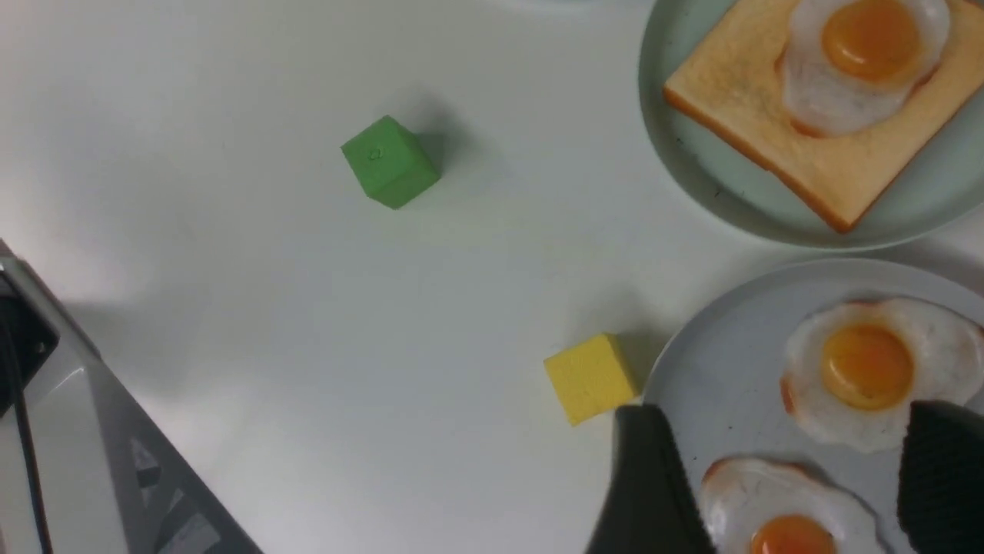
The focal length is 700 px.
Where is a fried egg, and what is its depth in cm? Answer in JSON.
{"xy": [889, 352], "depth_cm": 31.6}
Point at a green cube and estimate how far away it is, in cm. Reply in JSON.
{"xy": [387, 158], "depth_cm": 38.2}
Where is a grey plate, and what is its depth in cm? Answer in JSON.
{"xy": [712, 385], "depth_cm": 34.8}
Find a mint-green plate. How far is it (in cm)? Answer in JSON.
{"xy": [934, 193], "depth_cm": 32.6}
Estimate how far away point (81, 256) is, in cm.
48.5
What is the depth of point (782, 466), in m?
0.328
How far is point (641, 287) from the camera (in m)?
0.367
